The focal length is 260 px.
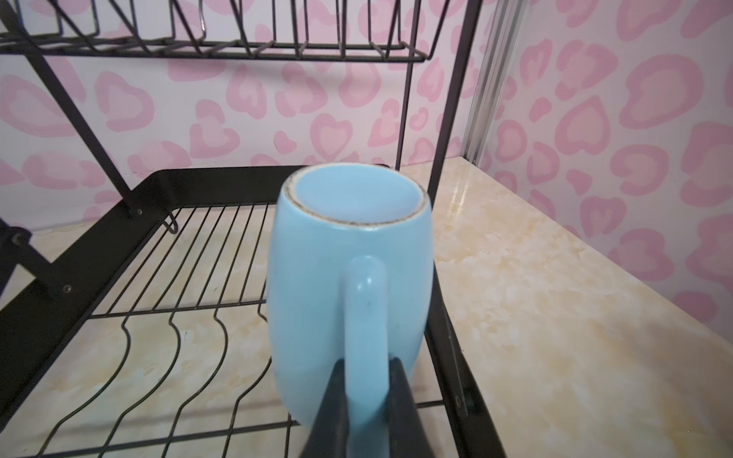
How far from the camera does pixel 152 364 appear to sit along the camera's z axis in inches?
7.82

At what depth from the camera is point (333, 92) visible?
0.400 meters

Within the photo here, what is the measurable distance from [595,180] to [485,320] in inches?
11.28

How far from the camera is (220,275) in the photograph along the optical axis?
0.265 m

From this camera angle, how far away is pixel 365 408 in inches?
2.83

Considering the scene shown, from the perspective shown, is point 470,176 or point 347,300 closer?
point 347,300

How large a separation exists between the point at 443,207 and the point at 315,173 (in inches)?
12.27

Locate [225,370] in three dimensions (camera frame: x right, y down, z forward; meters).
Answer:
(-0.105, 0.099, 0.194)

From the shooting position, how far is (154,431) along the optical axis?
0.164 metres

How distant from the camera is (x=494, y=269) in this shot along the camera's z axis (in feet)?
0.968

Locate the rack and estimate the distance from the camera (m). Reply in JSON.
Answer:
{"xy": [78, 273], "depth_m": 0.203}

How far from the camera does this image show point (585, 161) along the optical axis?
0.372 metres

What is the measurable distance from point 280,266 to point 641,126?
0.446 m

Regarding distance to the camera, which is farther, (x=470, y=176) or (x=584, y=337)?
(x=470, y=176)

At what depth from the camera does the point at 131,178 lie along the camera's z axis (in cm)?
36.5

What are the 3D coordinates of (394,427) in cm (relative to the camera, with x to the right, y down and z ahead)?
(0.8, 4.6, 6.4)

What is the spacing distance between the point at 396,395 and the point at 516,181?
51.2 cm

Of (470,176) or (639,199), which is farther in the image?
(470,176)

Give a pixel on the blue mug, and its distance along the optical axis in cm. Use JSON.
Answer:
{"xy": [317, 300], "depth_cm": 8.9}
